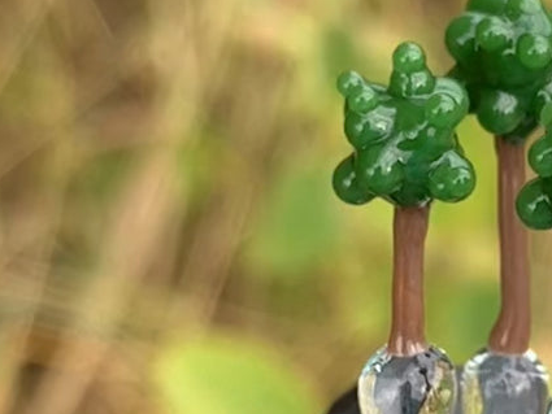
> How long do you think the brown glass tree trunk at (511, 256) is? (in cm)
1.2 cm
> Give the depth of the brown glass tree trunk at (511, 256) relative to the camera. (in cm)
13.1 cm
